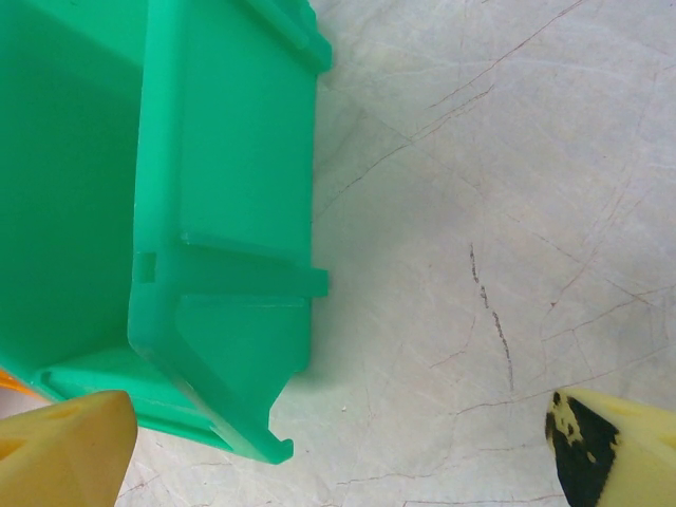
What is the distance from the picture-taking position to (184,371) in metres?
0.095

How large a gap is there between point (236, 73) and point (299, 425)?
0.410 feet

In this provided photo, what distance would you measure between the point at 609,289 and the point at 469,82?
0.078m

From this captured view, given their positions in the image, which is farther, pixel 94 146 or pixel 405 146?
pixel 94 146

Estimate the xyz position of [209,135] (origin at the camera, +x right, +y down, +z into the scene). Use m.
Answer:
(-0.032, -0.031, 0.107)

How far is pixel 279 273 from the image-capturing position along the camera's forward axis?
0.408 ft

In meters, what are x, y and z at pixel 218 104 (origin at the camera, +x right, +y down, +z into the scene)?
(-0.031, -0.041, 0.111)

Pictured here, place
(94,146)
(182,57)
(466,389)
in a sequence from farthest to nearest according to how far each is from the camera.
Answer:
(94,146), (466,389), (182,57)

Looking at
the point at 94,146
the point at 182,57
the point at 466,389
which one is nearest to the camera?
the point at 182,57

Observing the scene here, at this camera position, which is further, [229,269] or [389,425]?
[389,425]

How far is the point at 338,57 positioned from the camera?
167 mm

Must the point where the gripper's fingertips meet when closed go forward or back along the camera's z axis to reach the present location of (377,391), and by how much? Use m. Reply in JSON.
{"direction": "forward", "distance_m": 0.050}

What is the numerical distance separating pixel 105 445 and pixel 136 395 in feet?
0.202

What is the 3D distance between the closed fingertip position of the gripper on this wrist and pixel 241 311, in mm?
41

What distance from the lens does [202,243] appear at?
0.315 ft

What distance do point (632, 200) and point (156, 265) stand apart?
0.122 metres

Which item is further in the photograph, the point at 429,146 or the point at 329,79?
the point at 329,79

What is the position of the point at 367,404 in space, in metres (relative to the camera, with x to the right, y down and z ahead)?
(0.012, 0.052, 0.145)

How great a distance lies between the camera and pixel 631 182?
4.40 inches

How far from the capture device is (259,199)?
0.426 ft

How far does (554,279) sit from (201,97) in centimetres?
10.9

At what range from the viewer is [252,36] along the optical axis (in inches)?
5.08

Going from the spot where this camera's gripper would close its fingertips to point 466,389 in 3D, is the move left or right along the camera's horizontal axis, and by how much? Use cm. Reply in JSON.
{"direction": "right", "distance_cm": 4.0}

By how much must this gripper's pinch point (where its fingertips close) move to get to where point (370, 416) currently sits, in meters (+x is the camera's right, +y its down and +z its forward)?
(0.011, 0.021, 0.051)

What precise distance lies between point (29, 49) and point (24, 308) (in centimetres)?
10.6

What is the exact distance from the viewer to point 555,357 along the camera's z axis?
11.7cm

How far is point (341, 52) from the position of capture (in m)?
0.166
